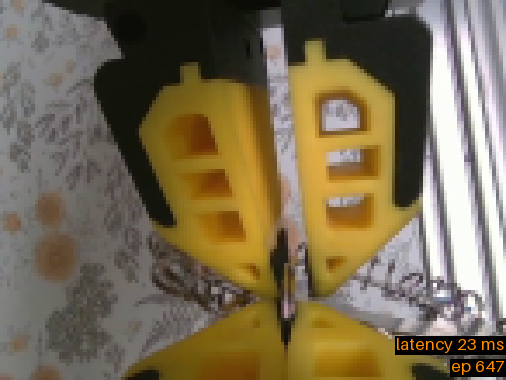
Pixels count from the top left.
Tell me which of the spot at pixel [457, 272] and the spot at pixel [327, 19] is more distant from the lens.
That would be the spot at pixel [457, 272].
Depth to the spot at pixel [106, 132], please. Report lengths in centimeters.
That's 36.5 cm.
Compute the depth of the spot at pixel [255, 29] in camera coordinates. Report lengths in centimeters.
That's 12.1 cm.
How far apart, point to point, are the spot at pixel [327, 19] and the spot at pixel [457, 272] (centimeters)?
Just about 29.5 cm.
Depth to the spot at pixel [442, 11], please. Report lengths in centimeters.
Close to 32.4 cm.
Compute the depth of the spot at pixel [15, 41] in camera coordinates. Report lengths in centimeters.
Close to 38.9 cm.
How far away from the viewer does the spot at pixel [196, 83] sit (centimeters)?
I'd estimate 7.9 cm.
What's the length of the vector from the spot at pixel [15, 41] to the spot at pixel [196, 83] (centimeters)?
Straight line: 39.7 cm.
